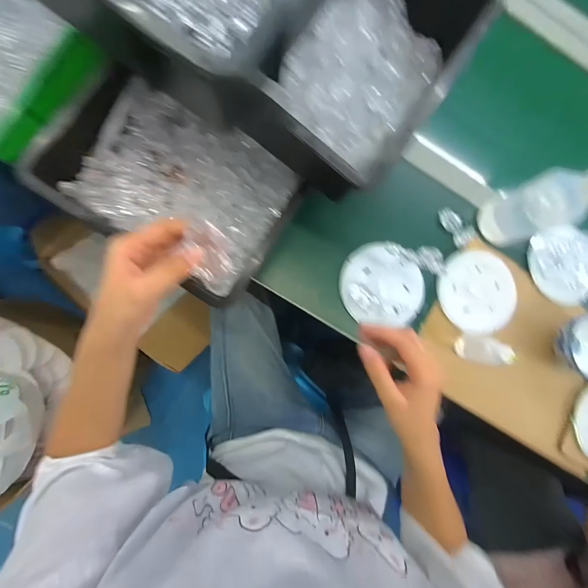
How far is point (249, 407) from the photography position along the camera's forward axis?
54.3 centimetres

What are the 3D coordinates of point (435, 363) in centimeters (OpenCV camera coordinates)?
(13.2, 6.5, 27.1)

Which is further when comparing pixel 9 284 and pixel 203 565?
pixel 9 284

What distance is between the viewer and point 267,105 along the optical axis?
267 millimetres

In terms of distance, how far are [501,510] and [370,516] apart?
556mm

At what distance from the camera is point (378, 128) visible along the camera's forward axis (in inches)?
14.18

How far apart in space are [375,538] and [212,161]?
0.49 m

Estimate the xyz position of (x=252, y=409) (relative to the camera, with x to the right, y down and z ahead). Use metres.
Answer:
(-0.078, 0.217, 0.543)

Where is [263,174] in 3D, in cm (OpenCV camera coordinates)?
(-4.2, -16.5, 40.0)

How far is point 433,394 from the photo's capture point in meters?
0.28

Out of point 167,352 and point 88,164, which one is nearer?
point 88,164

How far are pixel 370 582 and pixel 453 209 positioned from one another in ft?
1.59

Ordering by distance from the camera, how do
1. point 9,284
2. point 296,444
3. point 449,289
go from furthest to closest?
point 9,284 > point 296,444 > point 449,289

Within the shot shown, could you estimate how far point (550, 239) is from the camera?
470 millimetres

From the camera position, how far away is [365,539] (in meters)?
0.29

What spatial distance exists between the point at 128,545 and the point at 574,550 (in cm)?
82.5

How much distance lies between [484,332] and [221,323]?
44.4 centimetres

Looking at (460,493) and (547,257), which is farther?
(460,493)

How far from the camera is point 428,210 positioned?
0.47 metres

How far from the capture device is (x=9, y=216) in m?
1.03

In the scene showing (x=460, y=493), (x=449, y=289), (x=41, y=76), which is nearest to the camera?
(x=41, y=76)

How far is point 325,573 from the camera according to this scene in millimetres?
245

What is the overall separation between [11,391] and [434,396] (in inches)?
35.42
